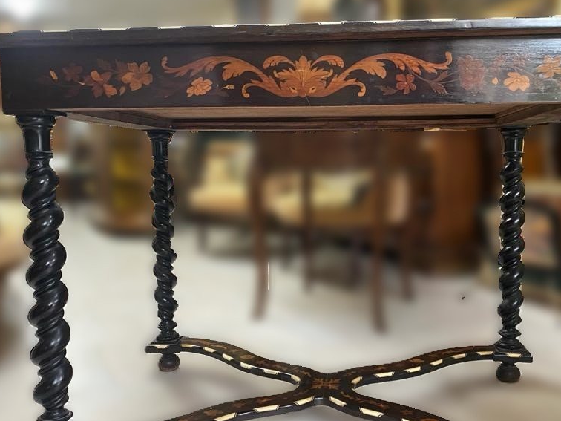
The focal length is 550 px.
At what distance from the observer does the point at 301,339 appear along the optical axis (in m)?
1.82

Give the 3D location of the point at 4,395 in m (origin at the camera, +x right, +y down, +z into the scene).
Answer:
(-0.71, 0.48, 1.42)

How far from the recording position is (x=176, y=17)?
8.24ft

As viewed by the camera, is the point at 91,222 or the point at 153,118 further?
the point at 91,222

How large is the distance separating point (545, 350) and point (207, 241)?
59.0 inches

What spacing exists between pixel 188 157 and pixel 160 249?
100 cm

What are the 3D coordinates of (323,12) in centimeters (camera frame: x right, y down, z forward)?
(21, -94, 264)

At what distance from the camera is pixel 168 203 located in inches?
57.1

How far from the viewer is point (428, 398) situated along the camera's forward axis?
1.32m

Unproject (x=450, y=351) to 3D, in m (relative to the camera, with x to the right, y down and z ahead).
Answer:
(0.42, 0.35, 1.33)

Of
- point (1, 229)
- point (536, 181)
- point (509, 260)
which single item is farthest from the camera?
point (536, 181)

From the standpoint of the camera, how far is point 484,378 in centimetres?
141

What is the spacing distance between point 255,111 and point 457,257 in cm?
176

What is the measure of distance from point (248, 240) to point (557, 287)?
1.37 m

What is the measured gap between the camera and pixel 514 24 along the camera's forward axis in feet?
2.51

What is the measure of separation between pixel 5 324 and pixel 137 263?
896mm

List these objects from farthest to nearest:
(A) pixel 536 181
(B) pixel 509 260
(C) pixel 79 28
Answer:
(A) pixel 536 181
(B) pixel 509 260
(C) pixel 79 28

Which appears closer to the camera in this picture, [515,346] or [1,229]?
[515,346]

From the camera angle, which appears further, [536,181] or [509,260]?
[536,181]

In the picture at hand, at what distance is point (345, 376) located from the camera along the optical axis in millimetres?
1197

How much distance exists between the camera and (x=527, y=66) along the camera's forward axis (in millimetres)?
792

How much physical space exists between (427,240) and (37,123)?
193 centimetres

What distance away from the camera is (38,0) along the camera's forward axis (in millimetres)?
2285
